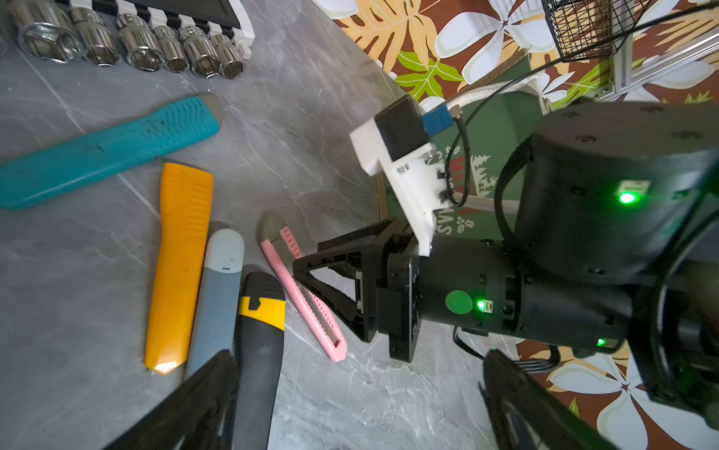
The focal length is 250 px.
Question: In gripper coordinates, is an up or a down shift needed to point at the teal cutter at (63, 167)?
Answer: up

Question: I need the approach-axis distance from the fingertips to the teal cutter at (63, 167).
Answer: 8.9 cm

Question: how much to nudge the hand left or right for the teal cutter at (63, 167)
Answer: 18.0 cm to the left

